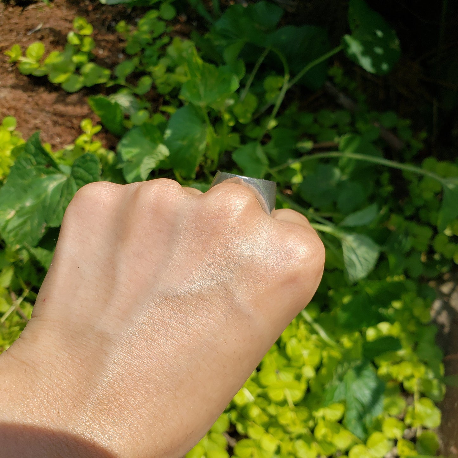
The estimated depth of the plant stem near 362,158 from the camera is 15.4 inches.
In the comparison between the green leaf near 358,397 and the point at 76,353, the closer to the camera is the point at 76,353.
Measured from the camera, the point at 97,377 is 9.4 inches away.
A string stretched from the plant stem near 362,158 to the green leaf near 358,397 would measure 7.1 inches.
From where the picture was taken, the point at 86,269 is about 10.3 inches away.
